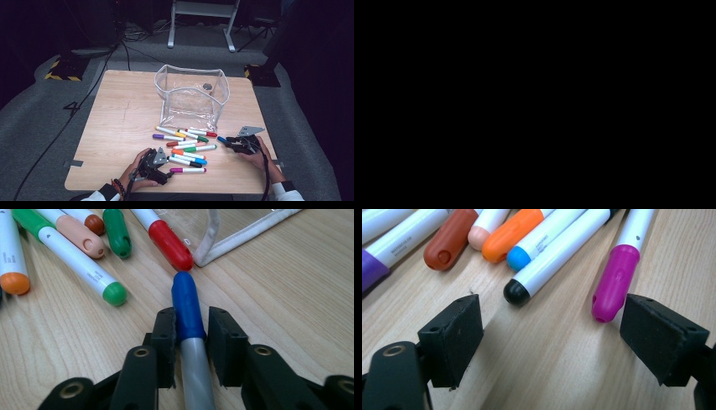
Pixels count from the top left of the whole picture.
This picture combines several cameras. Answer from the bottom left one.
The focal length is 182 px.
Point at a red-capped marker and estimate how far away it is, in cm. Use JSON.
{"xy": [169, 244], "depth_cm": 13.3}
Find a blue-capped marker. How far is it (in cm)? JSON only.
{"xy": [186, 310], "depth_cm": 9.4}
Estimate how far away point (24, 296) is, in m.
0.127
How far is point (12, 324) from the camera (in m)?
0.117
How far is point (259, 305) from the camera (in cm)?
12.2
